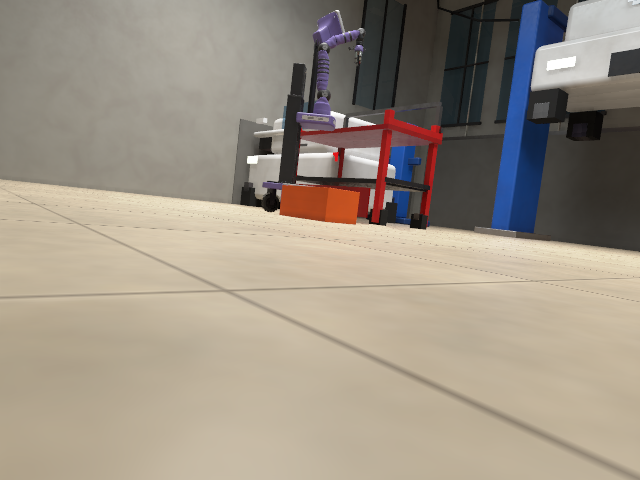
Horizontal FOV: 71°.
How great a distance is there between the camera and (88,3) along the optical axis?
4972mm

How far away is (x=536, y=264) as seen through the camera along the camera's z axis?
1211 millimetres

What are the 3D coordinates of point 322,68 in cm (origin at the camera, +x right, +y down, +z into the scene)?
(2.0, -138.7, 363.3)

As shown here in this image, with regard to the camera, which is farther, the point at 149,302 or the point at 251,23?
the point at 251,23

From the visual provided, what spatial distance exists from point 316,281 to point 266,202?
3.300 meters

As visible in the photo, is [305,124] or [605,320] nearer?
[605,320]

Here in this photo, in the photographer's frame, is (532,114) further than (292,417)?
Yes

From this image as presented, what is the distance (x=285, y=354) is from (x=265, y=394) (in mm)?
55

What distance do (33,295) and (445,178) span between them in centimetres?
848.0

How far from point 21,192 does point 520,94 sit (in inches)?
210.92

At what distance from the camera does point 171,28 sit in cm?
556.5

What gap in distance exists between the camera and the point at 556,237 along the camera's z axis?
22.184 ft

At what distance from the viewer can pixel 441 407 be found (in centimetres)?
20.4

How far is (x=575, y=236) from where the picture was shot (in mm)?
6558

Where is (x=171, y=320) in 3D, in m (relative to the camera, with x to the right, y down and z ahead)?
(-0.096, 0.052, 0.291)

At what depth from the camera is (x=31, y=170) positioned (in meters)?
4.835

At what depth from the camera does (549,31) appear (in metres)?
5.536

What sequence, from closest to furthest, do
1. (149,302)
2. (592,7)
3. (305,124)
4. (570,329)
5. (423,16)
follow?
(149,302)
(570,329)
(305,124)
(592,7)
(423,16)

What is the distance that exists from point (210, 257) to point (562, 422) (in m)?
0.485

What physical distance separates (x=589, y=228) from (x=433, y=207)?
8.945 feet

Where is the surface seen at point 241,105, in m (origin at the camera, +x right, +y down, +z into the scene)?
(-1.100, -1.885, 6.296)

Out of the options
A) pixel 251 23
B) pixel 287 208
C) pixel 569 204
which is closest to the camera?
pixel 287 208

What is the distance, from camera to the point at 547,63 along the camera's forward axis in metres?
5.143
